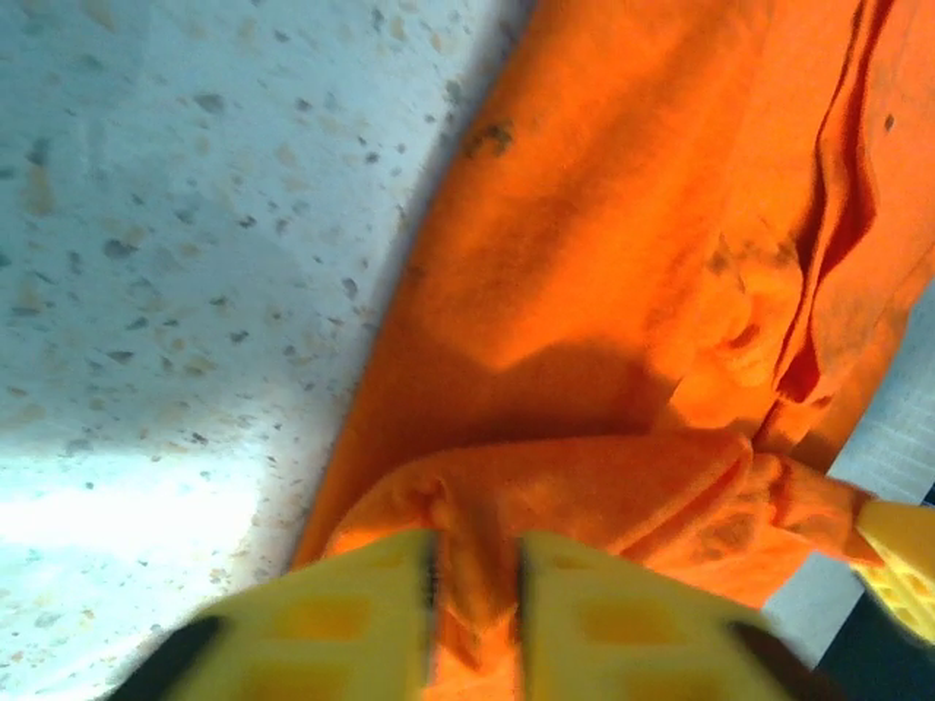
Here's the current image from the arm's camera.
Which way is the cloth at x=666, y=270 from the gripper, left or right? right
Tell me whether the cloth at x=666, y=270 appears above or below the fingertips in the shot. above
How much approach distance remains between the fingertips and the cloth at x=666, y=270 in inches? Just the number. 2.3
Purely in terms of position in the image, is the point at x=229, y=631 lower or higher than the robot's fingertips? lower
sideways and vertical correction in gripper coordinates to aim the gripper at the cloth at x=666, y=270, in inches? 1.7 to the right / 1.2 up
